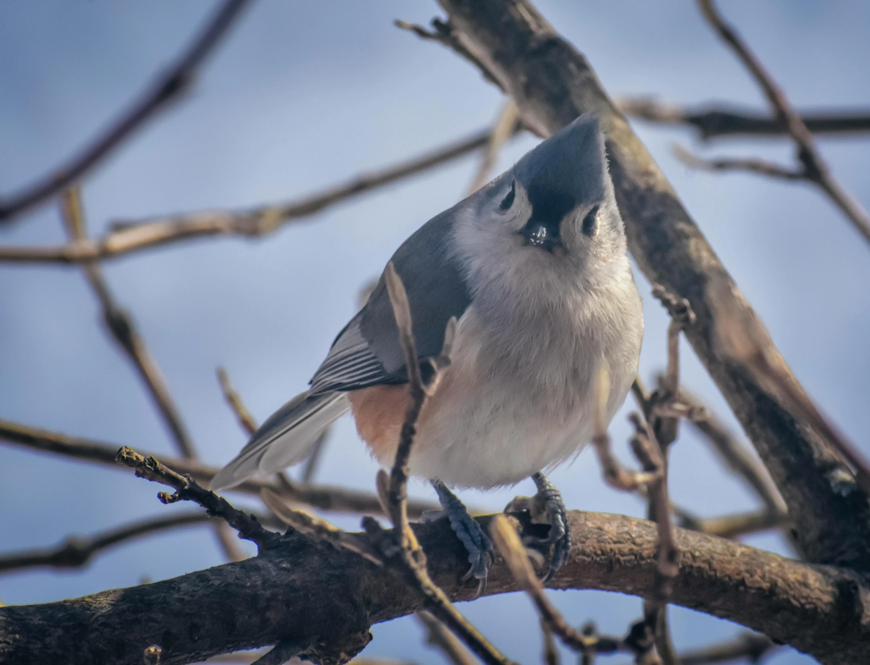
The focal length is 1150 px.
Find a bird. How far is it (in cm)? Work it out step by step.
Position in the image: (502, 346)
Endpoints: (220, 488), (613, 189)
Apparent span = sqrt((613 - 220)^2 + (488 - 189)^2) = 494 px
Real span ≈ 12.1 cm
Depth = focal length * real span / apparent span = 1150 * 12.1 / 494 = 28.2 cm
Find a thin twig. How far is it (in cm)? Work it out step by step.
Position in the image: (136, 354)
Endpoints: (64, 192), (238, 560)
Apparent span = sqrt((238 - 64)^2 + (560 - 192)^2) = 407 px
Real span ≈ 10.8 cm
Depth = focal length * real span / apparent span = 1150 * 10.8 / 407 = 30.5 cm
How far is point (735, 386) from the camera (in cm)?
28.1
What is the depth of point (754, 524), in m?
0.34
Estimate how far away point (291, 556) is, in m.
0.23
